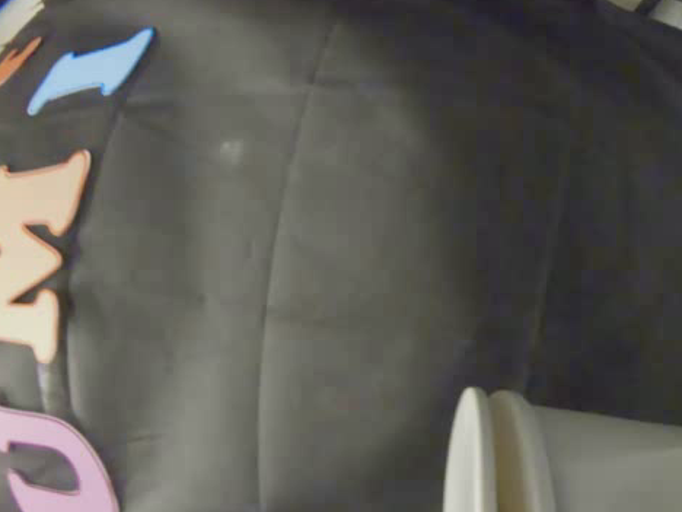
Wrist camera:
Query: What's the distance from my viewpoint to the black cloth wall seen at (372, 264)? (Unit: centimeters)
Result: 49.8 cm
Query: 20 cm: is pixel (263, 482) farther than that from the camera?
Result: yes
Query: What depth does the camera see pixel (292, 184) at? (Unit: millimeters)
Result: 536 mm
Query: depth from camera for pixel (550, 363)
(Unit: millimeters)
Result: 449 mm
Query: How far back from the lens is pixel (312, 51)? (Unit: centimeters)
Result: 55.9 cm
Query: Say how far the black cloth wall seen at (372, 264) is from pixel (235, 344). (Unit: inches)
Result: 7.4 in
